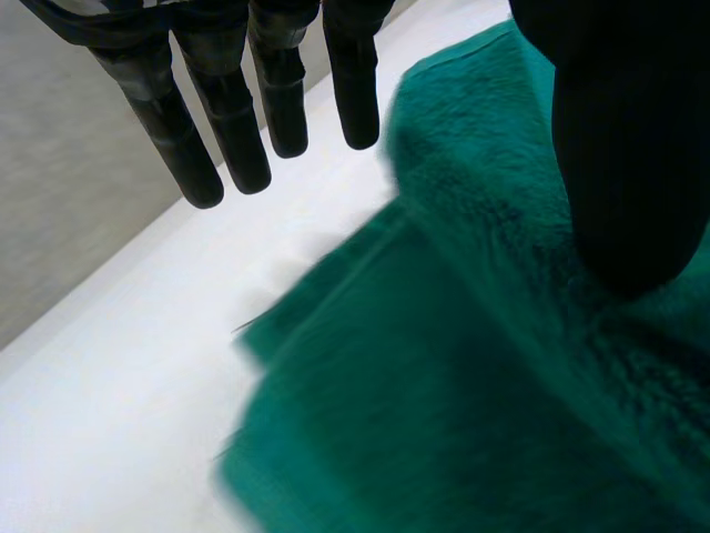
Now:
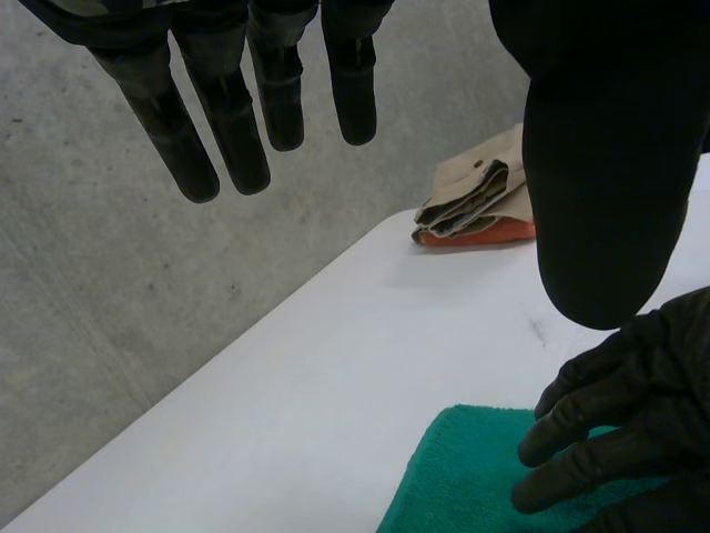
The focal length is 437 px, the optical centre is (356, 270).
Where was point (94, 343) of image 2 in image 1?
[101, 125]
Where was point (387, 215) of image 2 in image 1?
out of view
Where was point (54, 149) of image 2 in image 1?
out of view
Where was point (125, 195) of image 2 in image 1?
out of view
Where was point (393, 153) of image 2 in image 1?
out of view
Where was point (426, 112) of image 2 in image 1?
out of view
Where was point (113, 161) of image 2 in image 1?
out of view
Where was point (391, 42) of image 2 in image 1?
out of view
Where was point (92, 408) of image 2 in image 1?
[114, 197]
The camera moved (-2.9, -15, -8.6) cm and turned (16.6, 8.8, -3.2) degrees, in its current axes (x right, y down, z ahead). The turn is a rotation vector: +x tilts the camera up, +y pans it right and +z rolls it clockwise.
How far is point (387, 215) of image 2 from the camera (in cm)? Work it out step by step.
Match in image 1: out of view, so can't triangulate
Estimated depth ≈ 103.1 cm
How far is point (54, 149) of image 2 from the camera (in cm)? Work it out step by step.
Match in image 1: out of view, so can't triangulate
Estimated depth ≈ 58.3 cm
